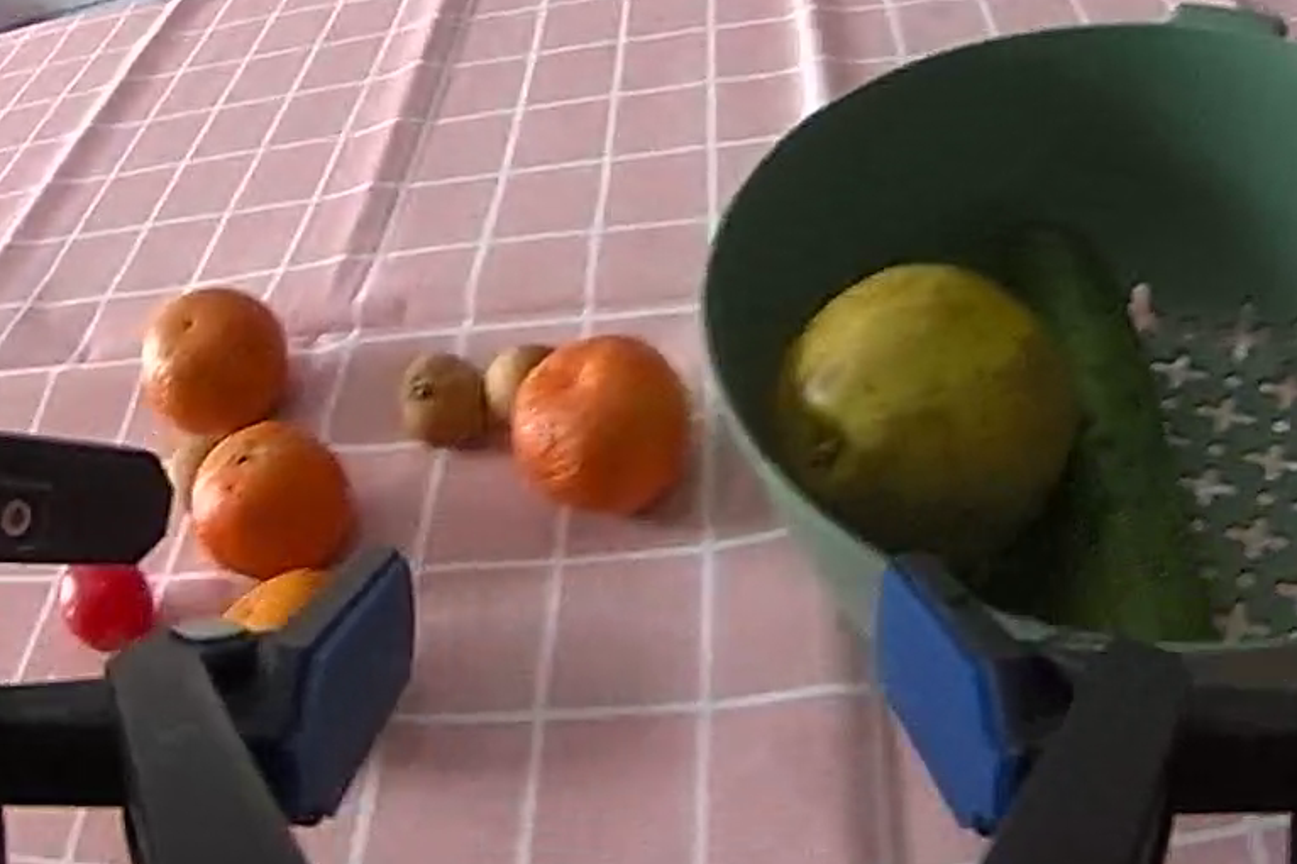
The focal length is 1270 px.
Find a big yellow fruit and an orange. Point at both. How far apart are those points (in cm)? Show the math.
Big yellow fruit: pixel (925, 415), depth ~ 22.9 cm
Orange: pixel (596, 431), depth ~ 30.0 cm
Difference across the image ~ 6.4 cm
Depth difference = 30.0 - 22.9 = 7.1 cm
Straight-line distance = sqrt(difference across the image**2 + depth difference**2) = sqrt(6.4**2 + 7.1**2) = 9.6 cm
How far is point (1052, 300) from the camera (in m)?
0.301
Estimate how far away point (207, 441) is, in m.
0.342
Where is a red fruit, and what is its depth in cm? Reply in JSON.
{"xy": [107, 605], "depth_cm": 30.3}
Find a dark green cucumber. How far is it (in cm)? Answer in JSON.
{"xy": [1113, 553], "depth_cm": 24.2}
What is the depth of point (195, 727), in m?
0.083
